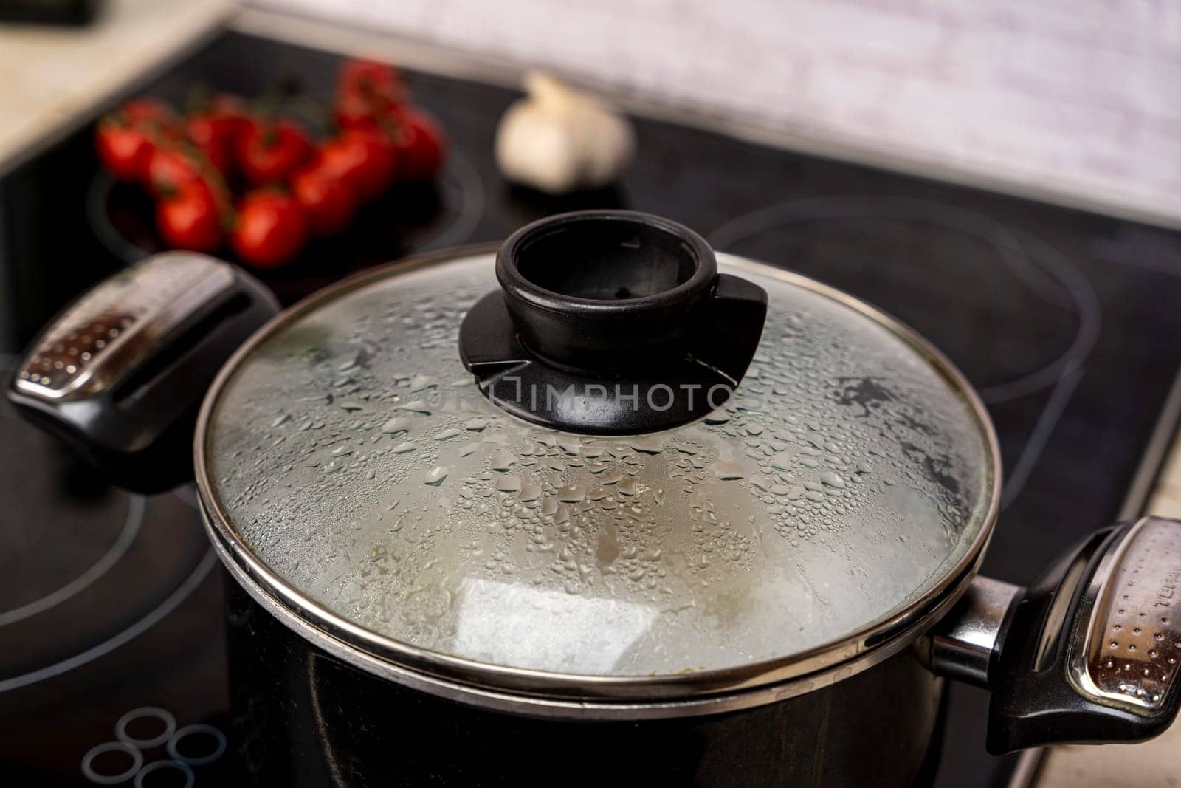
(1) Report the point-to-point distance between the glass lid seen at <588, 506> and the stainless steel lid rim seen at <578, 682>. Measure in inches. Round it.
Solution: 2
(2) Find the depth of the stainless steel lid rim seen at <578, 682>. Measure in inches. Round it.
Solution: 15
(3) How far off is the black lid knob seen at <611, 324> from whoever took this picture? Measure in inches. Round it.
Solution: 17
